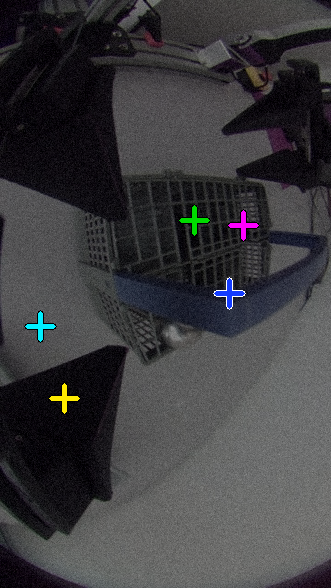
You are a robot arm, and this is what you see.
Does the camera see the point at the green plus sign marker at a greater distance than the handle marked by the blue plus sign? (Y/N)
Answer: Y
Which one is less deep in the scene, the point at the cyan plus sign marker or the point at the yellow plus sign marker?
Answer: the point at the yellow plus sign marker
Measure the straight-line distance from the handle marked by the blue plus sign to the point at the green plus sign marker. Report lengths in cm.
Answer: 11 cm
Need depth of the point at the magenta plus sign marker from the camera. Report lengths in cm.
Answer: 22 cm
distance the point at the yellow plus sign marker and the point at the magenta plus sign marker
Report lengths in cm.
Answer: 23 cm
